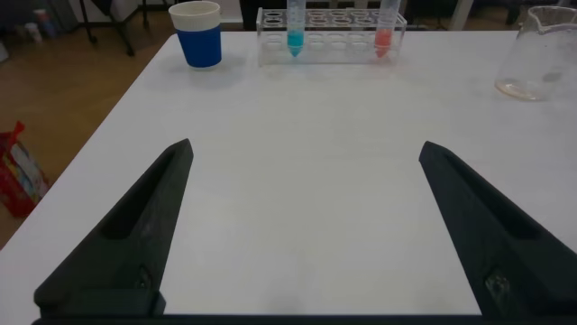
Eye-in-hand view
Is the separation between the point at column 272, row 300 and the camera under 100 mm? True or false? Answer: false
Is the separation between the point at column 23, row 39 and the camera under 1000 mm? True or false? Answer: false
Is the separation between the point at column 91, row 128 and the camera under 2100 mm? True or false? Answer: true
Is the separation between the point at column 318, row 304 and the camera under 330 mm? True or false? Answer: true
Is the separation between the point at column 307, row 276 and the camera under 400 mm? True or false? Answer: true
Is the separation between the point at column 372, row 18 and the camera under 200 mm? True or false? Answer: false
